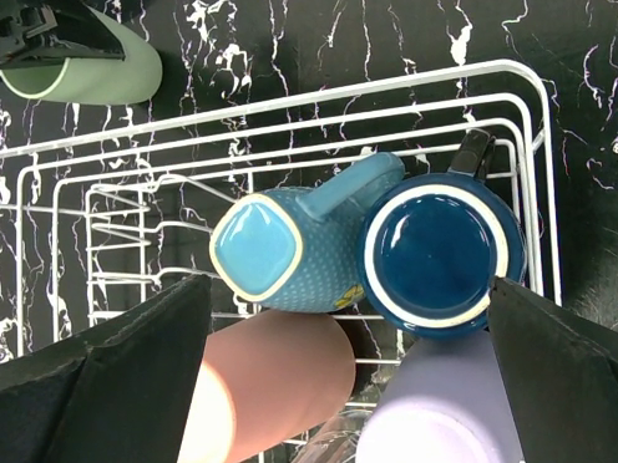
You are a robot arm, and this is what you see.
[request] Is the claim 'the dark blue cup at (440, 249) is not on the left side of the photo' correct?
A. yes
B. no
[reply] A.
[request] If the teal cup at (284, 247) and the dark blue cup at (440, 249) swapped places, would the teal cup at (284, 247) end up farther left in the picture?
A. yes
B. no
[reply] B.
